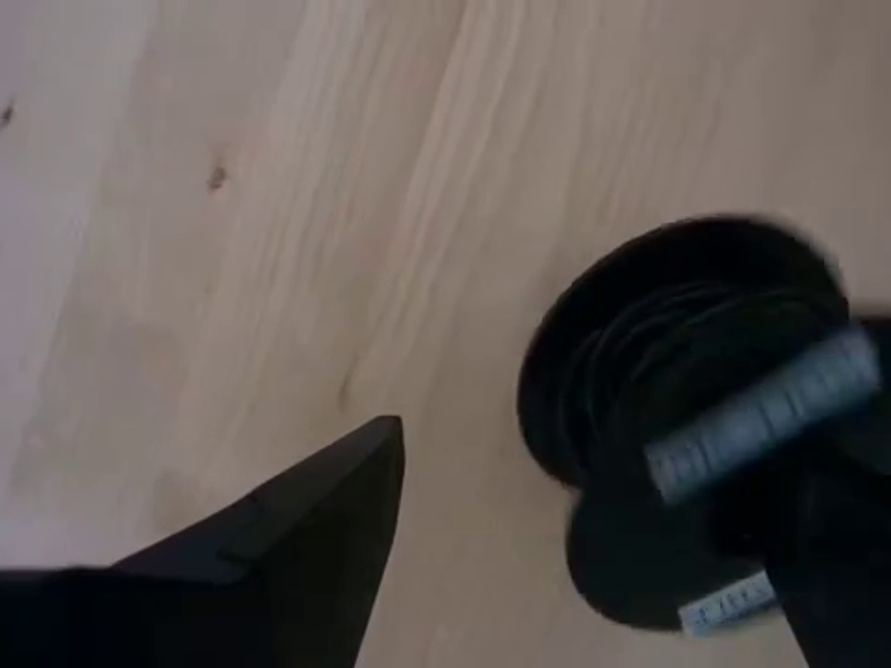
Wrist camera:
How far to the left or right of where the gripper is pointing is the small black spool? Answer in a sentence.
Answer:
I'd say 0.006 metres right.
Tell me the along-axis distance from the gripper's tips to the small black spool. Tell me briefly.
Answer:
Looks like 0.005 metres.
